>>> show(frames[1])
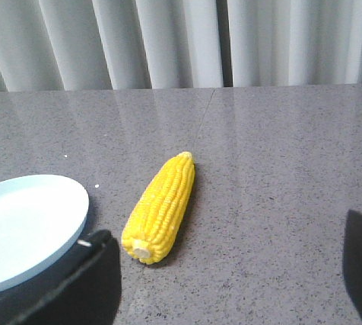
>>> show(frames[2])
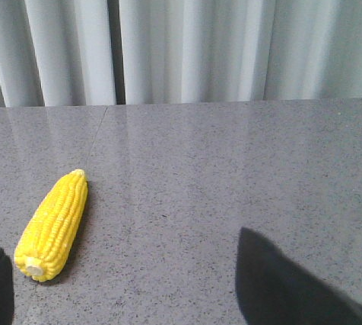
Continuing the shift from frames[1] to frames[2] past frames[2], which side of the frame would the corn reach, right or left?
left

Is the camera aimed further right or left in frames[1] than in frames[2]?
left

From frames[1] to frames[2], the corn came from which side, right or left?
right

